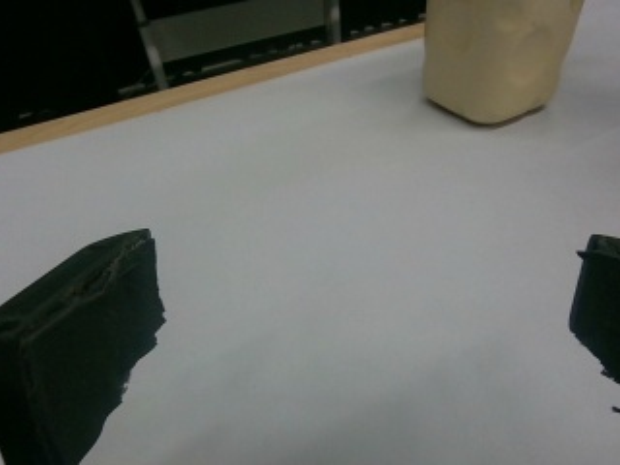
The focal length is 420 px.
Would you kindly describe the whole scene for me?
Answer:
A white table surface with a light wooden edge fills most of the view, and a cream-coloured object with rounded dents stands near the top right. Two dark gripper fingers with ragged edges show at the lower left and right. Beyond the table's edge, the background is mostly dark.
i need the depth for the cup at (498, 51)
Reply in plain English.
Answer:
Somewhere near 26.5 centimeters.
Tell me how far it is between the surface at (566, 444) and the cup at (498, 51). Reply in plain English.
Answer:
That's roughly 22.9 centimeters.
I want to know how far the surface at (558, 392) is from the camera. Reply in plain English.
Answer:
Estimated at 15.7 centimeters.
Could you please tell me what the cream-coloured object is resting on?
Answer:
On the white tabletop.
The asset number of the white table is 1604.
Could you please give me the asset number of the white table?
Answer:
The white table's asset number is 1604.
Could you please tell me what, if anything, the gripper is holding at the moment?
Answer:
The gripper isn't holding anything; its two dark fingers are open and apart.
